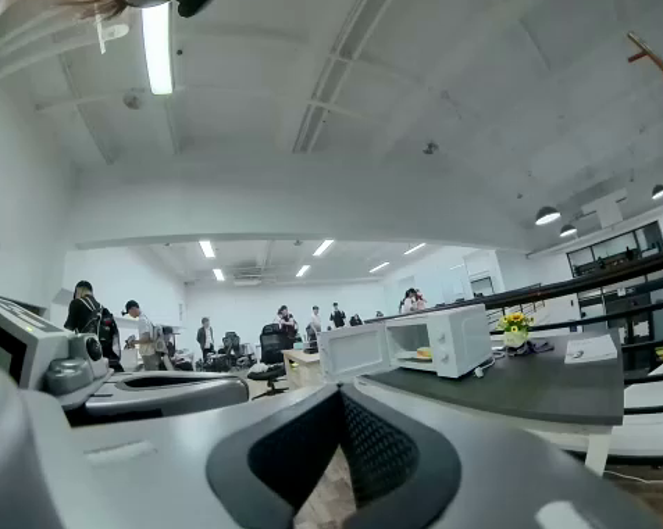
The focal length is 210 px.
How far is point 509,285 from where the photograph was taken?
4.396 m

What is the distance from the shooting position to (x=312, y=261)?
570.8 centimetres

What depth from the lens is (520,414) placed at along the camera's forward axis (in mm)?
313

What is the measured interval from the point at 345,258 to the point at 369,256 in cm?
63.5

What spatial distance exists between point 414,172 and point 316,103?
7.543 feet

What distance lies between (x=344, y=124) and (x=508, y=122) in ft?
7.991

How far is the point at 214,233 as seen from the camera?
220.0cm

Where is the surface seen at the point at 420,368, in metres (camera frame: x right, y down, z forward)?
(0.390, 0.457, 0.810)

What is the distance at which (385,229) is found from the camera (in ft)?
9.821

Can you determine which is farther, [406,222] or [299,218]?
[406,222]

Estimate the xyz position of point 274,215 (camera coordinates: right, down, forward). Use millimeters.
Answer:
(-680, -584, 2467)

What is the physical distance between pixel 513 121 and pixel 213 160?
165.68 inches

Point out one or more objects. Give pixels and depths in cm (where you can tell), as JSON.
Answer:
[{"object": "white microwave", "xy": [442, 340], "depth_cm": 68.3}, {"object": "dark table", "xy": [531, 390]}]

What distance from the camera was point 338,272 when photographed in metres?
5.633

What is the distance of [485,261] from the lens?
4.821 meters

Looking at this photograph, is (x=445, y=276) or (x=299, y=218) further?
(x=445, y=276)

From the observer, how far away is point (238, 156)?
2500mm

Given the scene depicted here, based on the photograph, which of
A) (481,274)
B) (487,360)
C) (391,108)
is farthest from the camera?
(481,274)
